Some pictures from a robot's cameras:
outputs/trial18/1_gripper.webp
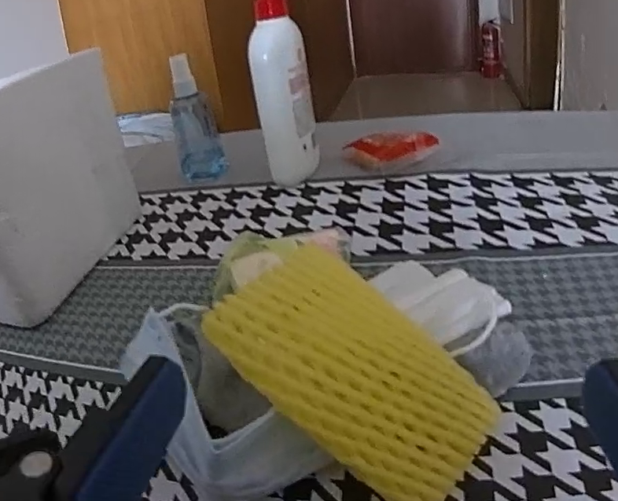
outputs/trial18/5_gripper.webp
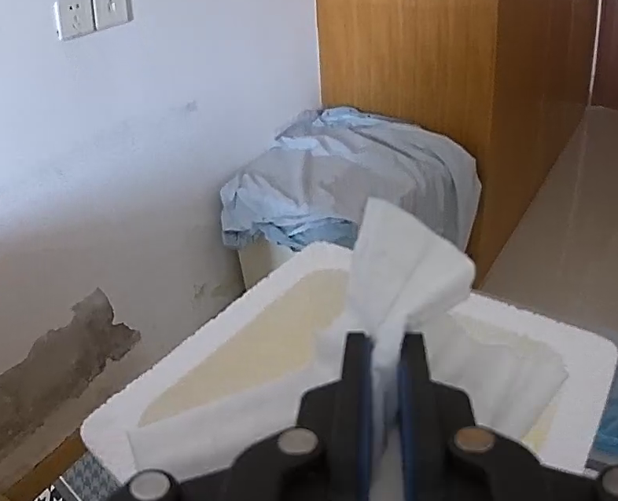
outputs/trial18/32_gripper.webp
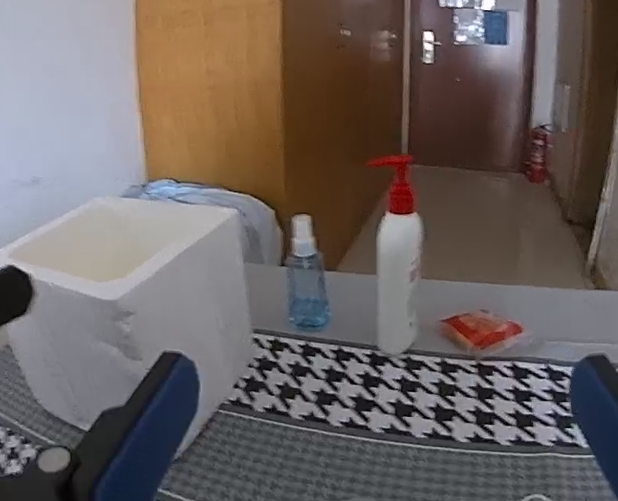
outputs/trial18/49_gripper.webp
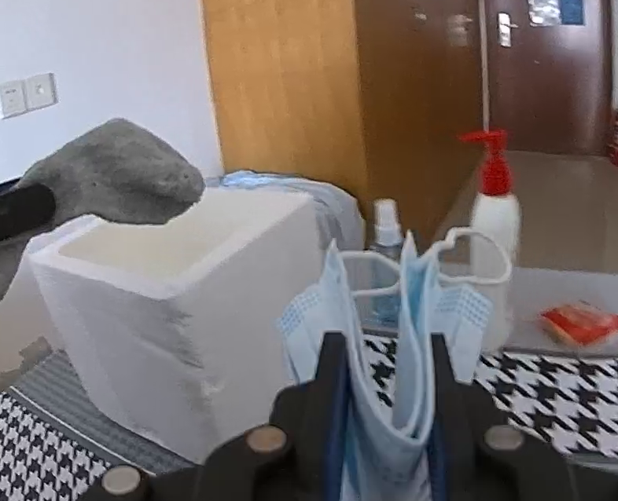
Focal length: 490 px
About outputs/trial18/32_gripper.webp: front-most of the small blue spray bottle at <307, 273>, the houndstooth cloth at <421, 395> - the houndstooth cloth
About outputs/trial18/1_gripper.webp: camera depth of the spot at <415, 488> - 15.3 cm
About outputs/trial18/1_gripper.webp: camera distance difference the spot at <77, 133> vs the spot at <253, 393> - 11.5 cm
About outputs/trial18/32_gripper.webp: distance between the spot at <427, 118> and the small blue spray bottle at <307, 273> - 348.5 cm
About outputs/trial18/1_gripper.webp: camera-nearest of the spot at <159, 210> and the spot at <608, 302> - the spot at <608, 302>
